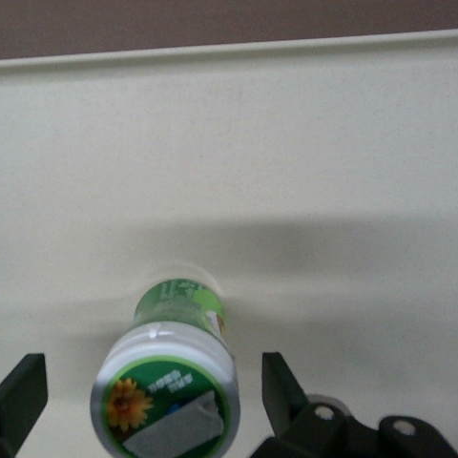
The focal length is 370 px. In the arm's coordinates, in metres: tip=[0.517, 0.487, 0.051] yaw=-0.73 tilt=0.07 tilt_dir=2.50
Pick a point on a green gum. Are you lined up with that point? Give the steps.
Green gum: at (166, 397)
Where the gripper would land: (155, 355)
Error right in the image ≈ 0.007 m
Error up in the image ≈ -0.002 m
Image right, in the arm's axes = (cos(yaw), sin(yaw)) = (cos(-0.73), sin(-0.73)) = (0.745, -0.667)
Image up, in the arm's axes = (-sin(yaw), cos(yaw)) = (0.667, 0.745)
Move = error right × image right + error up × image up = 0.007 × (0.745, -0.667) + (-0.002) × (0.667, 0.745) = (0.004, -0.006) m
New position = tip + move = (0.517, 0.487) + (0.004, -0.006) = (0.521, 0.481) m
Distance to move = √(0.004² + (-0.006)²) = 0.007 m
Lined up (within 0.02 m)? 0.007 < 0.02, so yes
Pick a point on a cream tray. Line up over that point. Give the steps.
Cream tray: at (155, 143)
Where the gripper would land: (155, 355)
Error right in the image ≈ -0.006 m
Error up in the image ≈ 0.092 m
Image right, in the arm's axes = (cos(yaw), sin(yaw)) = (cos(-0.73), sin(-0.73)) = (0.745, -0.667)
Image up, in the arm's axes = (-sin(yaw), cos(yaw)) = (0.667, 0.745)
Move = error right × image right + error up × image up = -0.006 × (0.745, -0.667) + 0.092 × (0.667, 0.745) = (0.057, 0.073) m
New position = tip + move = (0.517, 0.487) + (0.057, 0.073) = (0.574, 0.560) m
Distance to move = √(0.057² + 0.073²) = 0.093 m
Already lined up (within 0.02 m)? 0.093 ≥ 0.02, so no
